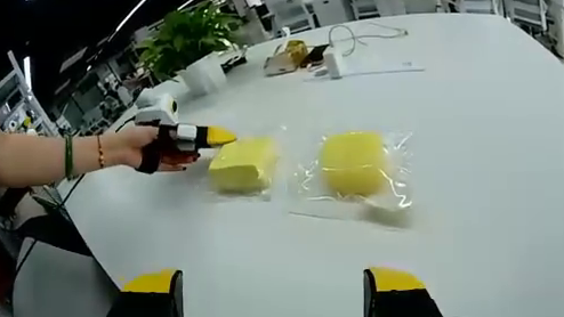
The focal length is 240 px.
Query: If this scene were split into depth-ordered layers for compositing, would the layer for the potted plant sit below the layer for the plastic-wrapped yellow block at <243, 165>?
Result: yes
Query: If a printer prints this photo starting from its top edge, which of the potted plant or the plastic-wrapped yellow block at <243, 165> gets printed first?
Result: the potted plant
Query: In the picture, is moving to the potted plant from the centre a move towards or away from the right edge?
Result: away from
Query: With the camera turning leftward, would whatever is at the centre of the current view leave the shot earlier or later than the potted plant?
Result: earlier
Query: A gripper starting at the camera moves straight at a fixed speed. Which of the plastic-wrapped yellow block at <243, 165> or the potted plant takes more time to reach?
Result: the potted plant
